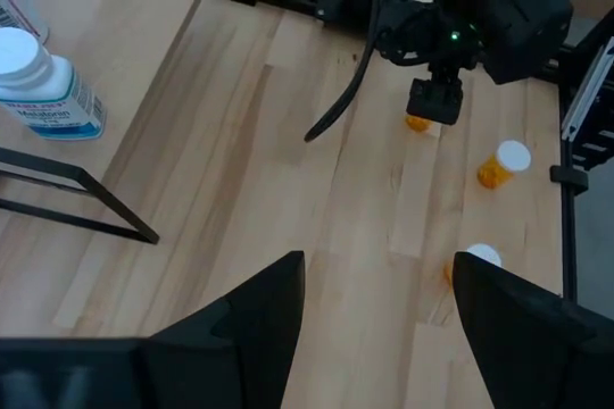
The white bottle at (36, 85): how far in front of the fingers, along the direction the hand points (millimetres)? About 167 mm
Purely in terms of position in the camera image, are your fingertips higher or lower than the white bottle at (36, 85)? Lower
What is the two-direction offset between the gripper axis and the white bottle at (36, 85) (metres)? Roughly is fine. Left: 0.23 m, then up: 0.05 m
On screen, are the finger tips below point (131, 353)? No
